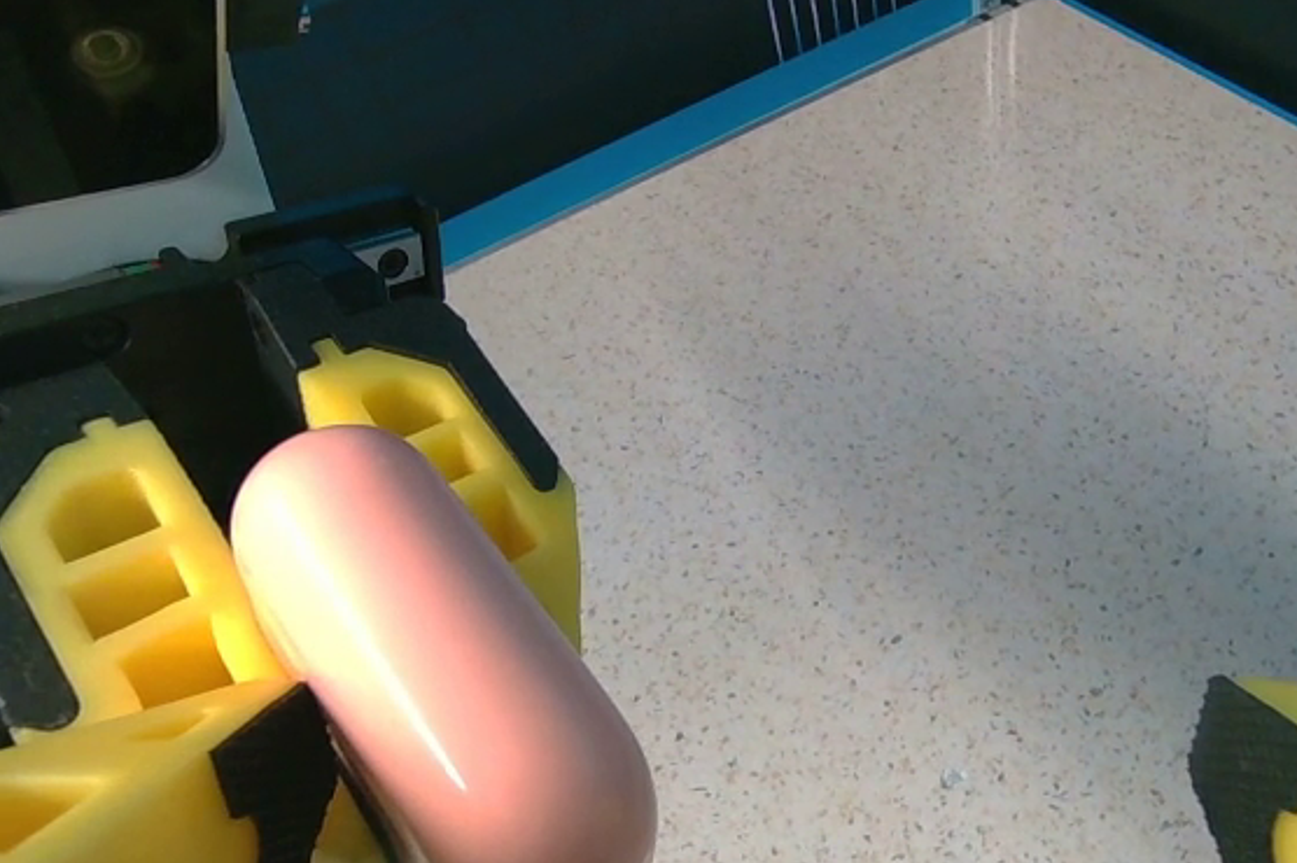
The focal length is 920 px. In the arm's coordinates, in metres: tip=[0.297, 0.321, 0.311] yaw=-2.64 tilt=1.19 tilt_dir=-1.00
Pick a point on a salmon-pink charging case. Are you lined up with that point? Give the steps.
Salmon-pink charging case: at (507, 773)
Where the gripper would land, going straight down: below the picture
Error right in the picture ≈ -0.020 m
Error up in the picture ≈ -0.009 m (measured parallel to the ground, though from here the point appears above the landing spot)
Picture right, in the arm's axes = (cos(yaw), sin(yaw)) = (cos(-2.64), sin(-2.64)) = (-0.877, -0.481)
Picture up, in the arm's axes = (-sin(yaw), cos(yaw)) = (0.481, -0.877)
Move = error right × picture right + error up × picture up = -0.020 × (-0.877, -0.481) + (-0.009) × (0.481, -0.877) = (0.013, 0.018) m
New position = tip + move = (0.297, 0.321) + (0.013, 0.018) = (0.310, 0.339) m
Distance to move = √(0.013² + 0.018²) = 0.022 m
Lined up (within 0.02 m)? 0.022 ≥ 0.02, so no
